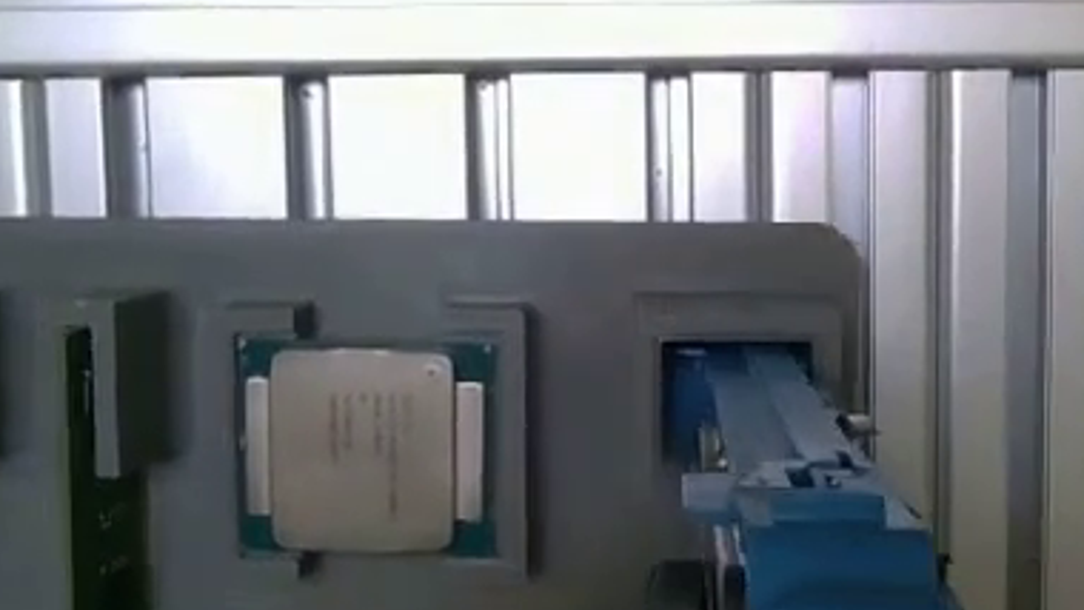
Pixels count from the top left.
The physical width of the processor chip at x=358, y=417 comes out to 4 cm.
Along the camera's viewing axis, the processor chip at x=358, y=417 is 23 cm out.
